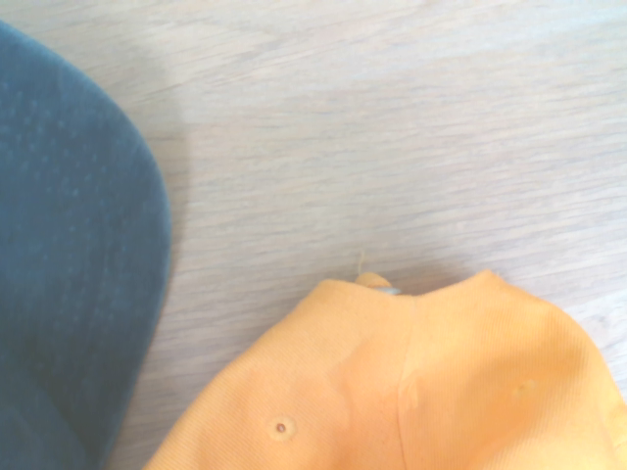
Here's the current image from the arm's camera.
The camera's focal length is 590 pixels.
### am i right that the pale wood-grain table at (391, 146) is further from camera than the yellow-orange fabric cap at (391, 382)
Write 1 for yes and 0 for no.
1

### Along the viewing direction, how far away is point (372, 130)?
Close to 21.8 centimetres.

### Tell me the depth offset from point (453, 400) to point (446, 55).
4.1 centimetres.

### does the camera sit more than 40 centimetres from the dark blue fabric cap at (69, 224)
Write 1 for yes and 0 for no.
0

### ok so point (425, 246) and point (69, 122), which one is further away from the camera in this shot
Farther: point (425, 246)

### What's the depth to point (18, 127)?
17.9 centimetres.

